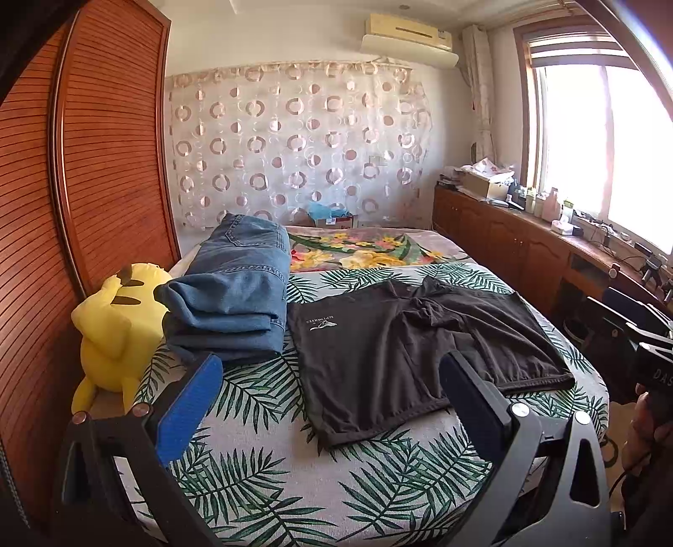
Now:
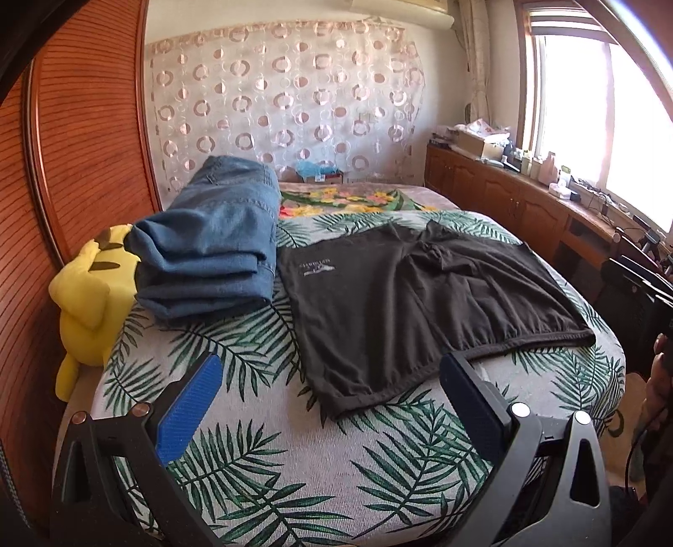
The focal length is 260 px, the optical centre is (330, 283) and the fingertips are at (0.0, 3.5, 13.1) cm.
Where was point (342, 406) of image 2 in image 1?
[334, 440]
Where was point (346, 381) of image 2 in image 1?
[339, 421]
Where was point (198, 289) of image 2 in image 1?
[221, 341]
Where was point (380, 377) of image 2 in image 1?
[366, 419]
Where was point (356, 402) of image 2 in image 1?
[345, 438]
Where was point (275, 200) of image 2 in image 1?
[286, 263]
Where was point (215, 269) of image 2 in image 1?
[236, 327]
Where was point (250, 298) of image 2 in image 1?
[264, 352]
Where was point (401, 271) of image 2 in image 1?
[394, 328]
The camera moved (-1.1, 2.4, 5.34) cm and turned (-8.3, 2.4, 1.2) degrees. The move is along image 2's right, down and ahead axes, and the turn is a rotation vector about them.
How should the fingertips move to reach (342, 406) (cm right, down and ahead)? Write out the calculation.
Same point in image 1: (334, 440)
Lens distortion: large, but it has little effect on this depth
Without the rotation = (334, 440) rotated by (8.3, -2.4, -1.2) degrees = (326, 392)
Shift in x = 326 - 342 = -16 px
Pixels from centre = 326 - 330 = -4 px
Depth = (focal length · move right - pixels from centre · move ahead) / shift = (260 · (-1.1) - (-4) · 5.34) / (-16) = (-286 - (-21.36)) / (-16) = -264.64 / (-16) = 16.5 cm
Right of the camera ≈ 0.8 cm
Down from the camera ≈ 8.5 cm
From the fingertips = (right, down, depth) - fingertips = (0.8, 8.5, 16.5) - (0.0, 3.5, 13.1) = (0.8, 5.0, 3.4) cm
If I closed now, would that point be between the fingertips? no
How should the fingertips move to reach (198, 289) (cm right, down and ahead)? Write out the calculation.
Same point in image 1: (221, 341)
Lens distortion: too large to triangulate
Depth by eye ≈ 21.9 cm
Right of the camera ≈ -12.2 cm
Down from the camera ≈ 0.6 cm
From the fingertips = (right, down, depth) - fingertips = (-12.2, 0.6, 21.9) - (0.0, 3.5, 13.1) = (-12.2, -2.9, 8.8) cm
If I closed now, would that point be between the fingertips? no
